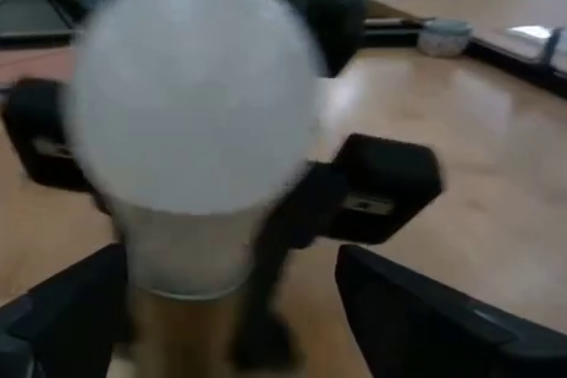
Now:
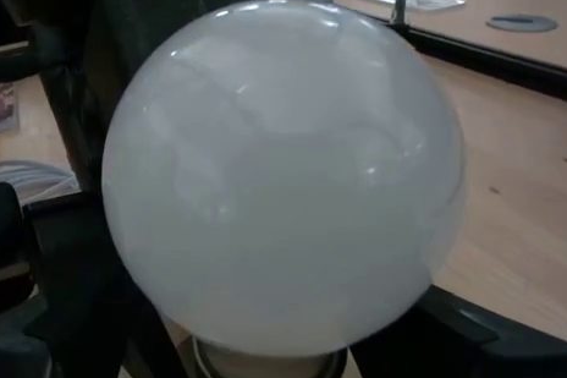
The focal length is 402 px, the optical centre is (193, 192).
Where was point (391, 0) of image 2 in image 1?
[542, 39]
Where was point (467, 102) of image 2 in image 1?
out of view
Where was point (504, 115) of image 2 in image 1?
out of view
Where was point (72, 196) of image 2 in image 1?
moved
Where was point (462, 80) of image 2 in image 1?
out of view
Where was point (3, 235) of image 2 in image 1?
moved
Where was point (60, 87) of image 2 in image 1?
hidden
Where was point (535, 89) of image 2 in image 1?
out of view
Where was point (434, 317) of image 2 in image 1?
on the gripper
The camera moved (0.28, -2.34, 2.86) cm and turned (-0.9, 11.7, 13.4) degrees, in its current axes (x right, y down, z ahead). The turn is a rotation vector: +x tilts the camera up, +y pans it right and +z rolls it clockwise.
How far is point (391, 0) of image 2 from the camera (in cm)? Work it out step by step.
Same point in image 1: (542, 39)
Lens distortion: small
Without the rotation = (542, 39) rotated by (0.9, -11.7, -13.4) degrees = (383, -7)
Parallax in x = 383 − 391 = -8 px, too small to triangulate
Depth by eye ≈ 65.4 cm
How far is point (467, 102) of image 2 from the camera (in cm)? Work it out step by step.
Same point in image 1: out of view, so can't triangulate
Depth by eye ≈ 35.5 cm
